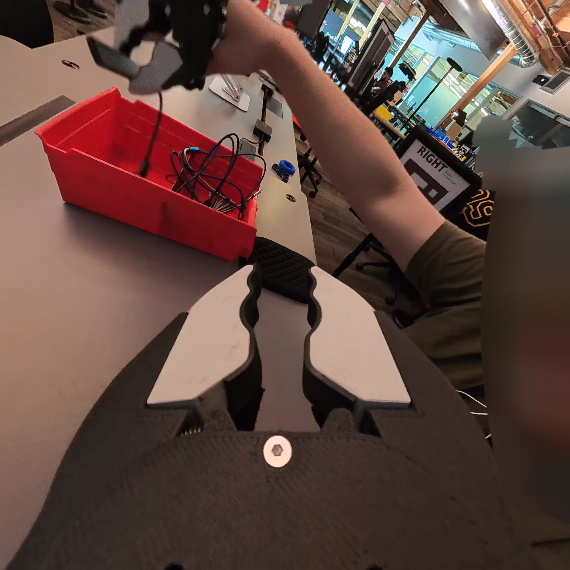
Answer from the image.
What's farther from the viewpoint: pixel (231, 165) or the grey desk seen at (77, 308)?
Pixel (231, 165)

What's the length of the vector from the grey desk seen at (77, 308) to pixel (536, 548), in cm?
53.4 centimetres

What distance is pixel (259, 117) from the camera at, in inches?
42.5 inches

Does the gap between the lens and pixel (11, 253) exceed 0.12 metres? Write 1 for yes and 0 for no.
1

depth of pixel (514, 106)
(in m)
4.939 metres

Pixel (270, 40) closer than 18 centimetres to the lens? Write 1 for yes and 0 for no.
0

